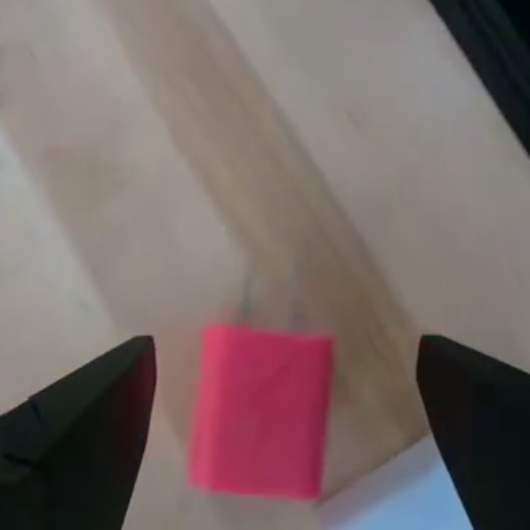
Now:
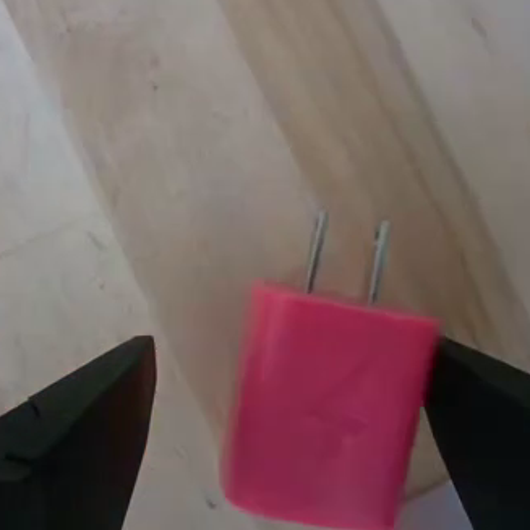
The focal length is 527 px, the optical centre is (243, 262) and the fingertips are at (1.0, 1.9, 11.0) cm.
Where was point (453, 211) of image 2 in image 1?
[350, 257]
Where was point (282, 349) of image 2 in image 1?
[226, 369]
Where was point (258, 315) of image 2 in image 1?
[206, 346]
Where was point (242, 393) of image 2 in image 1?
[200, 405]
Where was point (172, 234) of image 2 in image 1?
[140, 295]
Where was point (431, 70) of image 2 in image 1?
[324, 152]
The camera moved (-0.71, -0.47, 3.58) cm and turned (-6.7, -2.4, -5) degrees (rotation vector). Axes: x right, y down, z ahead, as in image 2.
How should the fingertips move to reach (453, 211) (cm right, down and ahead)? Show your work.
Same point in image 1: (350, 257)
Lens distortion: small
Corrected for the turn = (350, 257) rotated by (6.7, 2.4, 5) degrees = (377, 205)
Shift in x = 377 - 453 = -76 px
Pixels from centre = 377 - 243 = 134 px
Depth = (focal length * move right - pixels from centre * move ahead) / shift = (527 * (-0.71) - 134 * 3.58) / (-76) = (-374.17 - 479.72) / (-76) = -853.89 / (-76) = 11.2 cm
Right of the camera = (x - centre x) * depth / focal length = (453 - 243) * 11.2 / 527 = 4.5 cm
Down from the camera = (y - centre y) * depth / focal length = (211 - 262) * 11.2 / 527 = -1.1 cm
From the fingertips = (right, down, depth) - fingertips = (4.5, -1.1, 11.2) - (1.0, 1.9, 11.0) = (3.5, -3.0, 0.2) cm
Between the fingers? no
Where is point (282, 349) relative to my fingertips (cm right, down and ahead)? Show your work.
Same point in image 1: (226, 369)
Lens distortion: small
Corrected for the turn = (226, 369) rotated by (6.7, 2.4, 5) degrees = (242, 305)
Shift in y = 305 - 349 = -44 px
Pixels from centre = 305 - 262 = 43 px
Depth = (focal length * move down - pixels from centre * move ahead) / shift = (527 * (-0.47) - 43 * 3.58) / (-44) = (-247.69 - 153.94) / (-44) = -401.63 / (-44) = 9.1 cm
Right of the camera = (x - centre x) * depth / focal length = (282 - 243) * 9.1 / 527 = 0.7 cm
Down from the camera = (y - centre y) * depth / focal length = (349 - 262) * 9.1 / 527 = 1.5 cm
From the fingertips = (right, down, depth) - fingertips = (0.7, 1.5, 9.1) - (1.0, 1.9, 11.0) = (-0.3, -0.4, -1.9) cm
Between the fingers? yes
